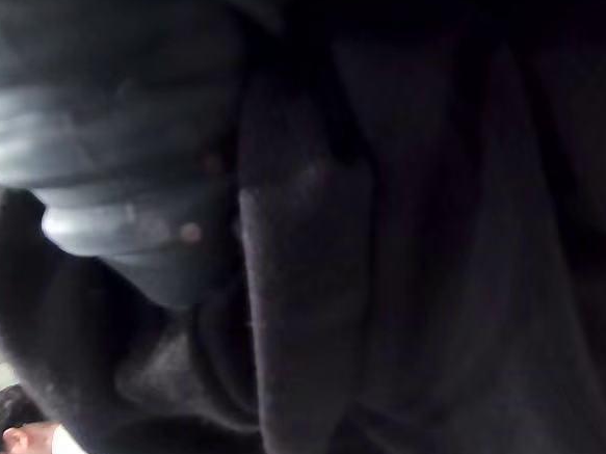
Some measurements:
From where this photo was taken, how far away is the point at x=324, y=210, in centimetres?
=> 6.5
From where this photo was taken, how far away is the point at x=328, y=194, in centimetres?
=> 6.4
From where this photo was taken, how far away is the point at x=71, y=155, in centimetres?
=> 6.2
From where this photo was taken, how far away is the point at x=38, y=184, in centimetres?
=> 6.5
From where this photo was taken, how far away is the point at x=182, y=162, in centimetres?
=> 6.7
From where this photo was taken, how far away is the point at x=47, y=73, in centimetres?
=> 5.4
